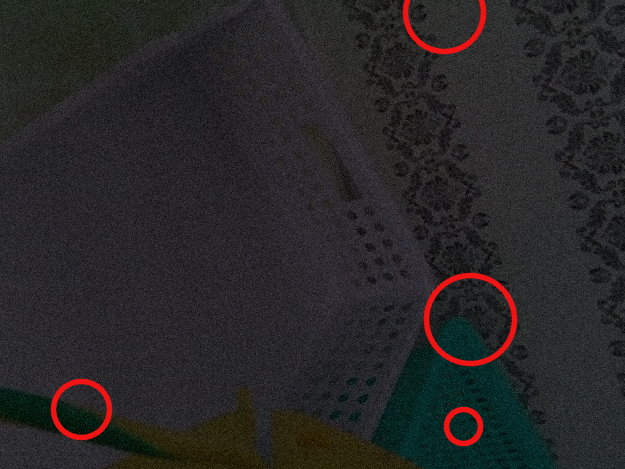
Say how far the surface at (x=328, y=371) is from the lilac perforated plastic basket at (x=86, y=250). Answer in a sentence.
distance from the surface at (x=328, y=371) to the lilac perforated plastic basket at (x=86, y=250) is roughly 7.7 inches
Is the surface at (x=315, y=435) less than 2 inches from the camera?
No
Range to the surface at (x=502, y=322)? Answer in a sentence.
The camera is separated from the surface at (x=502, y=322) by 20.2 inches.
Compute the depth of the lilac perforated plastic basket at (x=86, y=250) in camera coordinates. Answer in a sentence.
The lilac perforated plastic basket at (x=86, y=250) sits 12.5 inches from the camera.
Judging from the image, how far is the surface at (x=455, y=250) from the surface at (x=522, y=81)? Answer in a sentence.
The estimated distance from the surface at (x=522, y=81) to the surface at (x=455, y=250) is 6.0 inches.
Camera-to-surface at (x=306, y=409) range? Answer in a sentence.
Relative to the camera, the surface at (x=306, y=409) sits at a depth of 15.7 inches.
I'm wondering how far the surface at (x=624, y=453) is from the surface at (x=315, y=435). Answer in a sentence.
The real-world distance between the surface at (x=315, y=435) and the surface at (x=624, y=453) is approximately 19.4 inches.
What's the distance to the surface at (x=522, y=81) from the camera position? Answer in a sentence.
The camera sees the surface at (x=522, y=81) at a depth of 17.7 inches.
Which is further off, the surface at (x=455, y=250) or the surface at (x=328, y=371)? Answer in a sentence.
Between the surface at (x=455, y=250) and the surface at (x=328, y=371), the one lying at greater depth is the surface at (x=455, y=250).
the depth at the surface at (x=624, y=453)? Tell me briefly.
The depth of the surface at (x=624, y=453) is 19.1 inches.
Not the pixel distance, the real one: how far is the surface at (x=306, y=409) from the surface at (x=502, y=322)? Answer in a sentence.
The surface at (x=306, y=409) and the surface at (x=502, y=322) are 8.1 inches apart.
